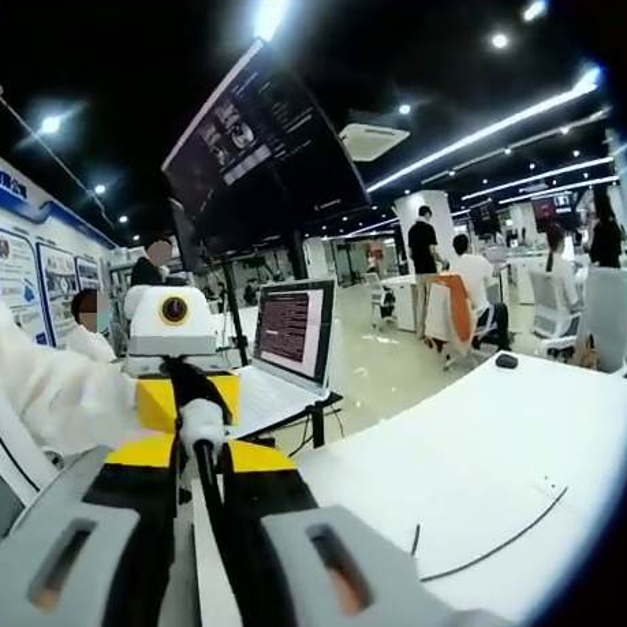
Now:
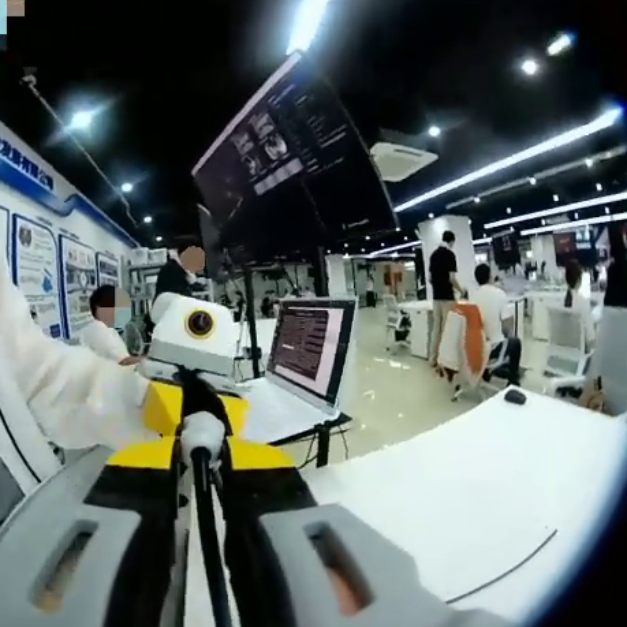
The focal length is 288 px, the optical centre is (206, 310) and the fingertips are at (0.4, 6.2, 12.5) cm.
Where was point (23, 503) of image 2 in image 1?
[24, 514]
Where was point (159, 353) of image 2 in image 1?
[140, 347]
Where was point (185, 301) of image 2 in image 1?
[156, 290]
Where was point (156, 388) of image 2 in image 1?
[145, 386]
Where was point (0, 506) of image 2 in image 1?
[0, 518]
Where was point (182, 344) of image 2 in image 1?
[160, 334]
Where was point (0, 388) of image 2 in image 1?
out of view
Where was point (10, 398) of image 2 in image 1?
[1, 411]
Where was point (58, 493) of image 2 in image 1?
[56, 495]
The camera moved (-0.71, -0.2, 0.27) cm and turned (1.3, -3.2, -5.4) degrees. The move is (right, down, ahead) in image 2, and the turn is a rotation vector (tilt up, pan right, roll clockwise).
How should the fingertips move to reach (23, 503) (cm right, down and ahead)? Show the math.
In image 1: (24, 514)
Lens distortion: too large to triangulate
Depth ≈ 19.4 cm
Right of the camera ≈ -18.2 cm
Down from the camera ≈ 19.2 cm
Offset = (right, down, depth) - fingertips = (-18.2, 19.2, 19.4) - (0.4, 6.2, 12.5) = (-18.6, 13.0, 6.9) cm
Would the fingertips close on that exact spot? no
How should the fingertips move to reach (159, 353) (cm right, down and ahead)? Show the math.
In image 1: (140, 347)
Lens distortion: small
Without the rotation = (140, 347) rotated by (-1.3, 3.2, 5.4) degrees = (153, 348)
Parallax in x = 153 - 159 = -6 px, too small to triangulate
Depth ≈ 25.8 cm
Right of the camera = (x - centre x) · depth / focal length = (159 - 206) · 25.8 / 288 = -4.2 cm
Down from the camera = (y - centre y) · depth / focal length = (353 - 310) · 25.8 / 288 = 3.9 cm
Offset = (right, down, depth) - fingertips = (-4.2, 3.9, 25.8) - (0.4, 6.2, 12.5) = (-4.6, -2.3, 13.3) cm
Would the fingertips close on that exact spot? no
